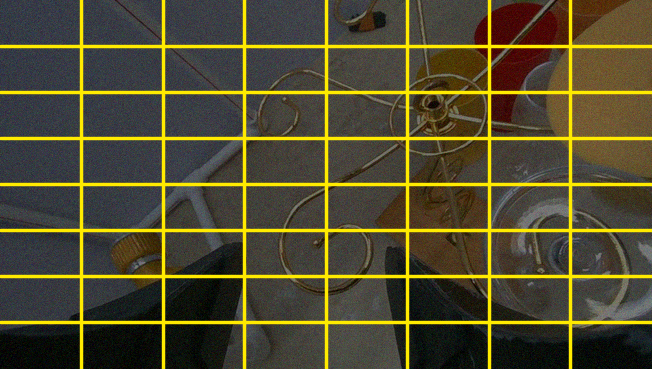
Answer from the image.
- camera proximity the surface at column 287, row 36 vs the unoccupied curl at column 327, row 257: unoccupied curl at column 327, row 257
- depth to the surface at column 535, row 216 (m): 0.129
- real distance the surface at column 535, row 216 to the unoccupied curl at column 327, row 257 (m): 0.426
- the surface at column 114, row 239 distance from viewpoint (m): 0.668
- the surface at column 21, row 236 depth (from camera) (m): 0.535
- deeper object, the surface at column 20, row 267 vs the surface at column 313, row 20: surface at column 313, row 20
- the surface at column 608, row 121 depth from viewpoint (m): 0.129
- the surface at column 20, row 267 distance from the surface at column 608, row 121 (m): 0.703
